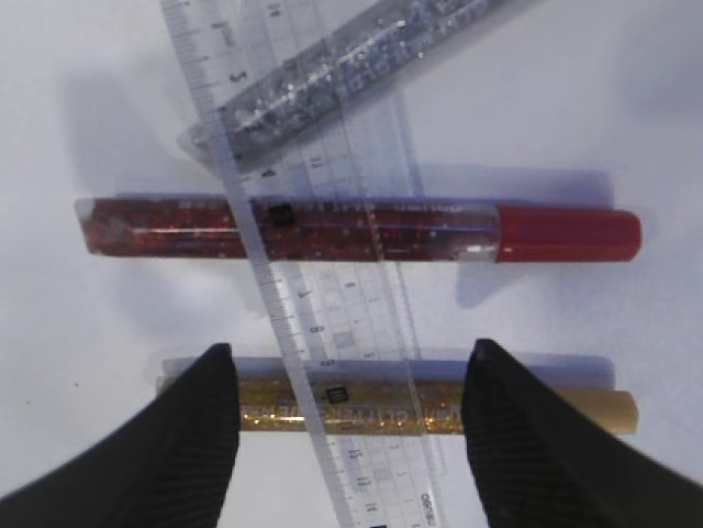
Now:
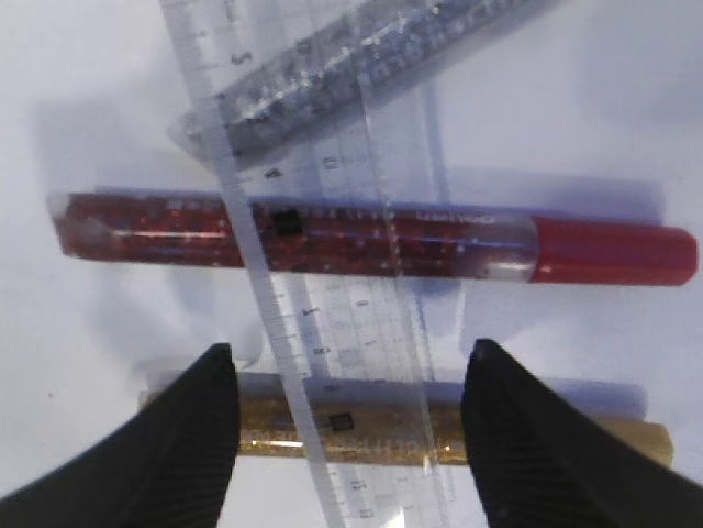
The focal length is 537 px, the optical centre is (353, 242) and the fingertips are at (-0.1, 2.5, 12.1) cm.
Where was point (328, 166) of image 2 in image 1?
[315, 165]
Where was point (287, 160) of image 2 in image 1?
[280, 161]
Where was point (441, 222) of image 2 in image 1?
[415, 212]
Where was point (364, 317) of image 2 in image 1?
[352, 297]
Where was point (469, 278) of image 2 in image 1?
[442, 260]
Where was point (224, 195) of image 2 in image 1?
[227, 193]
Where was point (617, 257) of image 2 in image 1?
[570, 237]
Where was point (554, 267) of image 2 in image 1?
[515, 248]
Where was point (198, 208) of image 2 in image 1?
[205, 207]
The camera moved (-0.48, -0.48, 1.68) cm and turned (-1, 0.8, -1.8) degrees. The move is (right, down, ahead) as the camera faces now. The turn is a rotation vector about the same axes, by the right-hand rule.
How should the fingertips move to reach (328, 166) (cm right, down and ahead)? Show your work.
In image 1: (315, 165)
Lens distortion: small
Without the rotation = (315, 165) rotated by (1, -0.8, 1.8) degrees = (310, 154)
Shift in x = 310 - 328 = -18 px
Pixels from centre = 310 - 353 = -43 px
Depth = (focal length · move right - pixels from centre · move ahead) / shift = (537 · (-0.48) - (-43) · 1.68) / (-18) = (-257.76 - (-72.24)) / (-18) = -185.52 / (-18) = 10.3 cm
Right of the camera = (x - centre x) · depth / focal length = (328 - 353) · 10.3 / 537 = -0.5 cm
Down from the camera = (y - centre y) · depth / focal length = (166 - 242) · 10.3 / 537 = -1.5 cm
From the fingertips = (right, down, depth) - fingertips = (-0.5, -1.5, 10.3) - (-0.1, 2.5, 12.1) = (-0.4, -4.0, -1.8) cm
Is that point where the fingertips would close? no
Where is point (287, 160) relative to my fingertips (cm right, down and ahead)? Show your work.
In image 1: (280, 161)
Lens distortion: small
Without the rotation = (280, 161) rotated by (1, -0.8, 1.8) degrees = (275, 149)
Shift in x = 275 - 287 = -12 px
Pixels from centre = 275 - 353 = -78 px
Depth = (focal length · move right - pixels from centre · move ahead) / shift = (537 · (-0.48) - (-78) · 1.68) / (-12) = (-257.76 - (-131.04)) / (-12) = -126.72 / (-12) = 10.6 cm
Right of the camera = (x - centre x) · depth / focal length = (287 - 353) · 10.6 / 537 = -1.3 cm
Down from the camera = (y - centre y) · depth / focal length = (160 - 242) · 10.6 / 537 = -1.6 cm
From the fingertips = (right, down, depth) - fingertips = (-1.3, -1.6, 10.6) - (-0.1, 2.5, 12.1) = (-1.2, -4.1, -1.5) cm
Is that point where the fingertips would close? no
